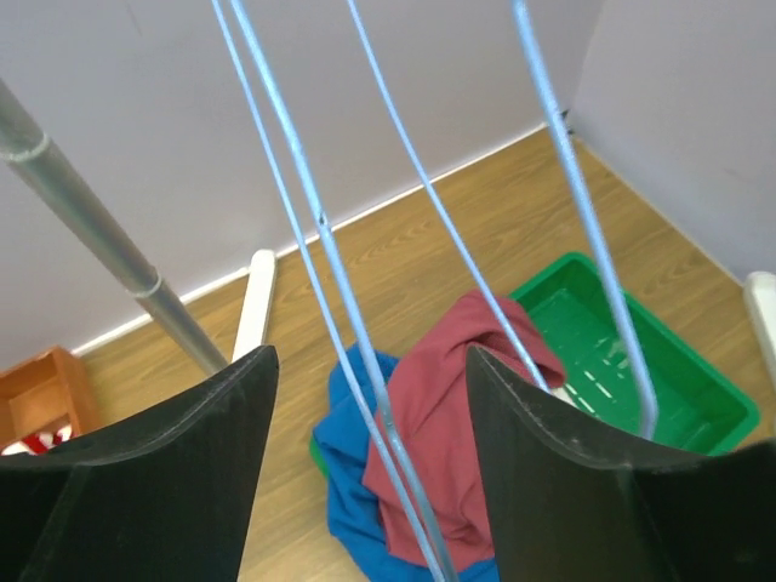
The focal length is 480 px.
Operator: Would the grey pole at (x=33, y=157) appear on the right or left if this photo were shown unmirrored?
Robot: left
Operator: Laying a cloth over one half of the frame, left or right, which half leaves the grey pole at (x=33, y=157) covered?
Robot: left
